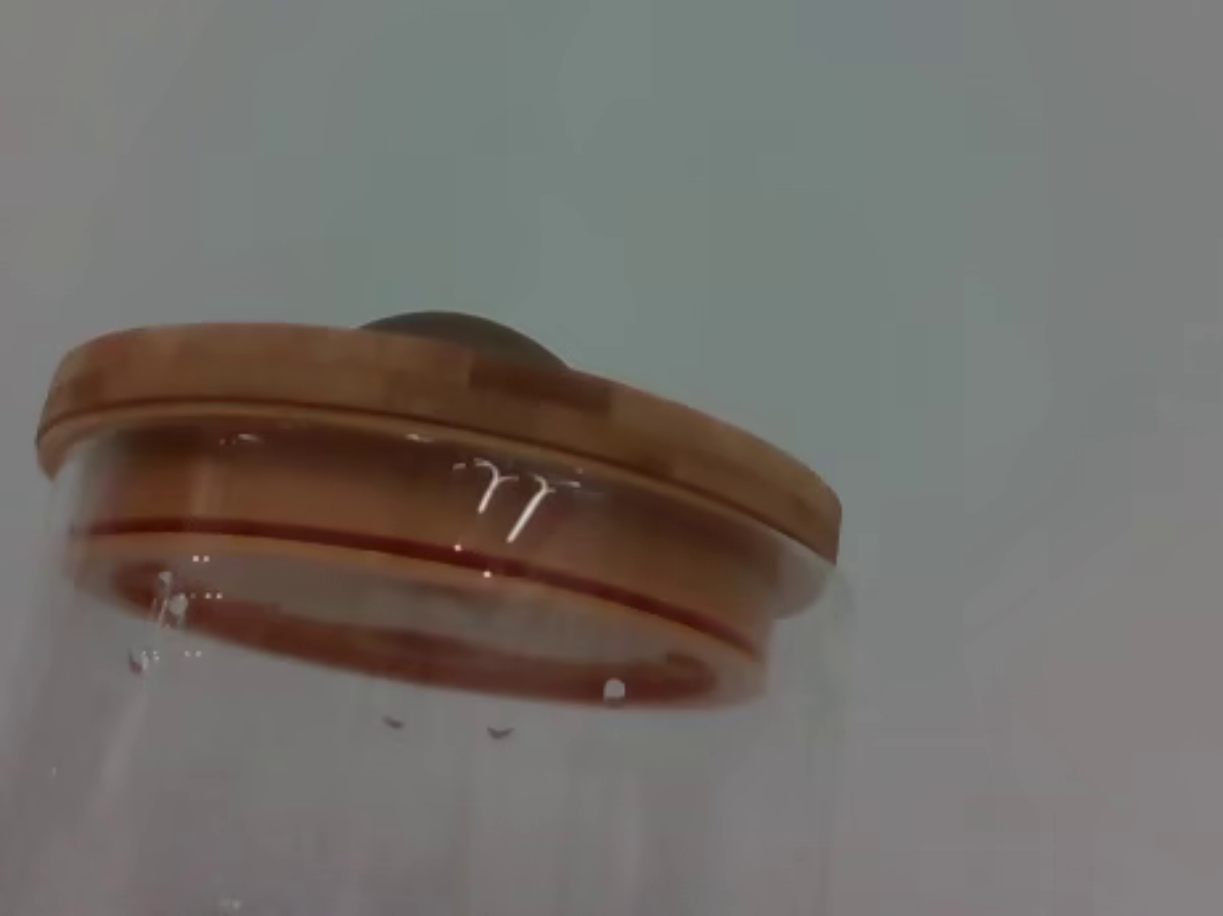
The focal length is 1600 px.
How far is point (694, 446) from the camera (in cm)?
25.7
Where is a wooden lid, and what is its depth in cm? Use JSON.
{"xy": [398, 379], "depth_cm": 24.4}
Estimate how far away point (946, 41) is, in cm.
45.1
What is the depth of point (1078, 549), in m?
0.40
